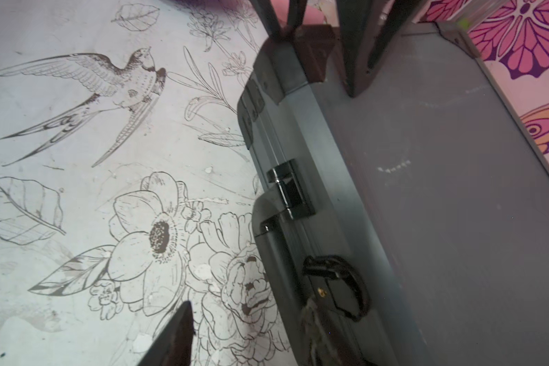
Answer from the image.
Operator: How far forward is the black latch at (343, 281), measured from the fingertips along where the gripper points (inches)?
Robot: Ignoring sideways offset, the black latch at (343, 281) is ahead of the fingertips along the gripper's pointing direction by 1.2 inches.
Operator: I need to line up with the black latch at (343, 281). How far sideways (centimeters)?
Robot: Measured left/right from the fingertips, the black latch at (343, 281) sits 5.0 centimeters to the right.
